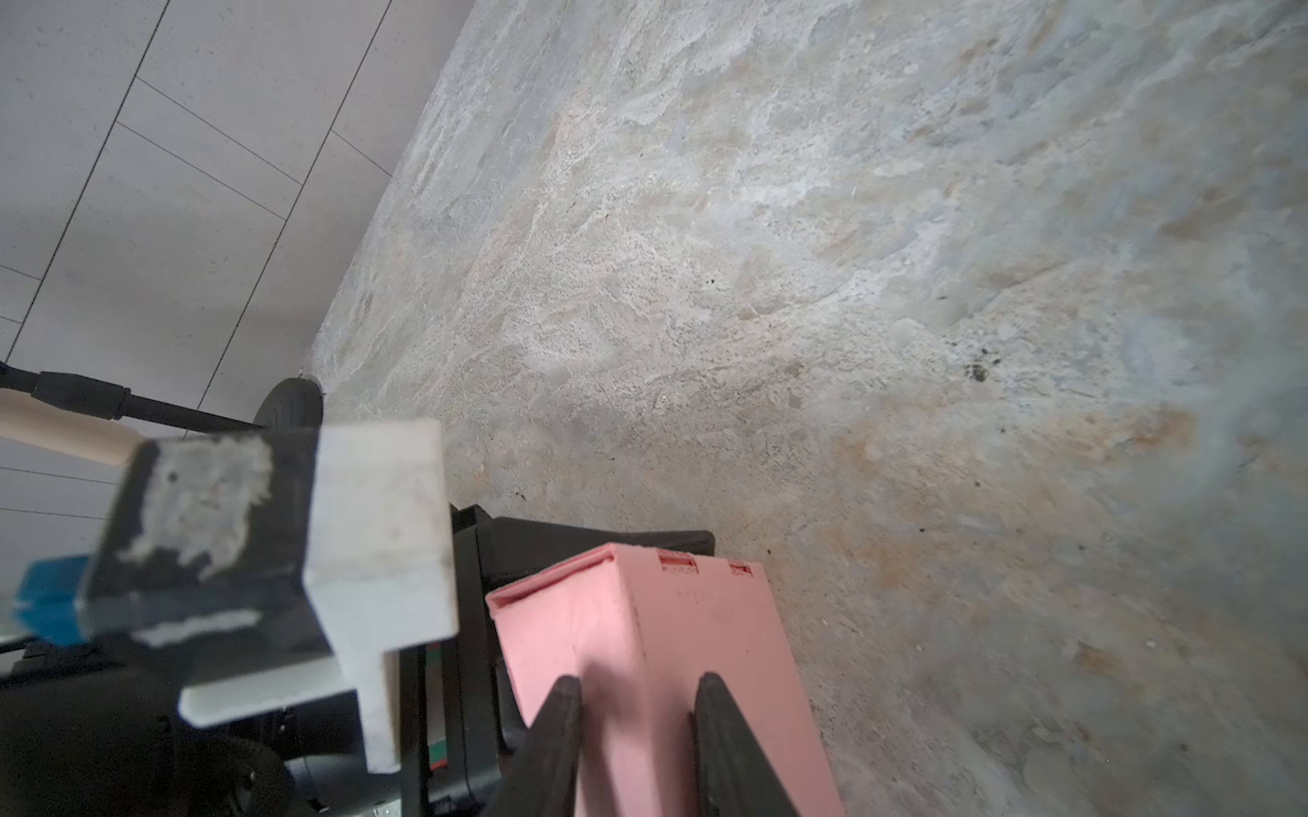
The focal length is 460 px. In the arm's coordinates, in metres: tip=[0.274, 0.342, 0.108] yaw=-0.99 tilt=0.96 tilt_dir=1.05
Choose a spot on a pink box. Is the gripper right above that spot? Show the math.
Pink box: pixel (629, 617)
Going straight down, the gripper lands at: (624, 703)
Error right in the image ~ 0.005 m
Error up in the image ~ 0.015 m
Image right, in the arm's axes = (cos(yaw), sin(yaw)) = (cos(-0.99), sin(-0.99)) = (0.549, -0.836)
Image up, in the arm's axes = (-sin(yaw), cos(yaw)) = (0.836, 0.549)
Move = error right * image right + error up * image up = 0.005 * (0.549, -0.836) + 0.015 * (0.836, 0.549) = (0.015, 0.004) m
New position = tip + move = (0.274, 0.342) + (0.015, 0.004) = (0.289, 0.346) m
Distance to move = sqrt(0.015**2 + 0.004**2) = 0.016 m
Lined up (within 0.02 m)? 0.016 < 0.02, so yes
